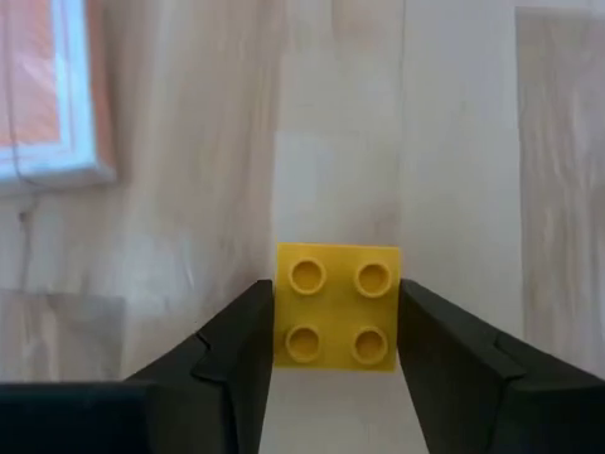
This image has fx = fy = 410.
Seen from the camera, of pixel (482,58) and pixel (299,424) the further one is pixel (482,58).
The distance from the camera to pixel (206,131) is 0.14m.
The straight-line distance between pixel (325,160) and pixel (482,58) is 0.07m.
Judging by eye, pixel (325,160) is 0.14m from the camera.
The range from the camera to pixel (230,216) is 0.13m.
